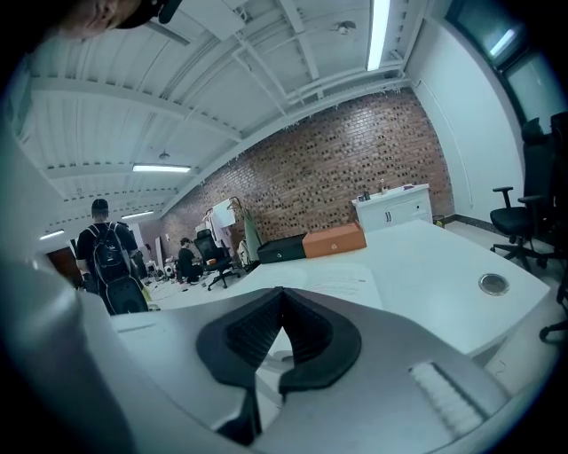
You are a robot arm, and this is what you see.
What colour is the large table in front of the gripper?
The table is white.
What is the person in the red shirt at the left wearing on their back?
A backpack, but the shirt is black.
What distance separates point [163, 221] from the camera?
Approximately 14.2 ft
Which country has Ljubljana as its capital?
Ljubljana is the capital of Slovenia.
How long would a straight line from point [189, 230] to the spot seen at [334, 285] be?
Approximately 14.8 ft
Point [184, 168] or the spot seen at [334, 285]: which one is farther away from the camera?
Point [184, 168]
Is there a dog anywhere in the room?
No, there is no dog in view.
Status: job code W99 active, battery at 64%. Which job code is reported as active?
The active job code is W99.
